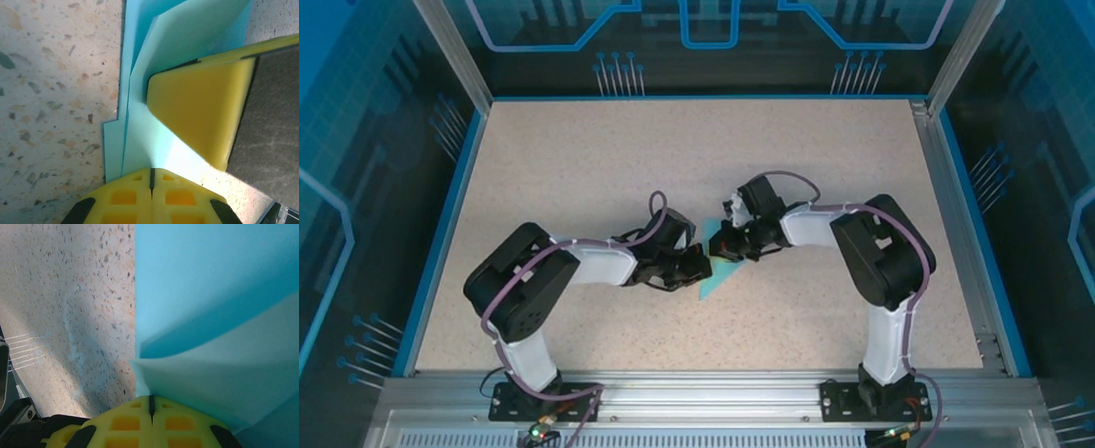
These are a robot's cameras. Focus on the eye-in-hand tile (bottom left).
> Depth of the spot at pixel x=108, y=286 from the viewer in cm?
9.7 cm
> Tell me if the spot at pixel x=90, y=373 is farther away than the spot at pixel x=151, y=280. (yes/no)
Yes
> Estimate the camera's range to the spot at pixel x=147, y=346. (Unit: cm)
8.7 cm
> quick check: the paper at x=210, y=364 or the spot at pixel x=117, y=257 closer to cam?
The paper at x=210, y=364
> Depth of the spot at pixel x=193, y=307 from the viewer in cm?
6.5 cm
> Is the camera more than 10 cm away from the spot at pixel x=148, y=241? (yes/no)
No
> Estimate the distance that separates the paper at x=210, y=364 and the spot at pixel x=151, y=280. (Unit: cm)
4.0 cm
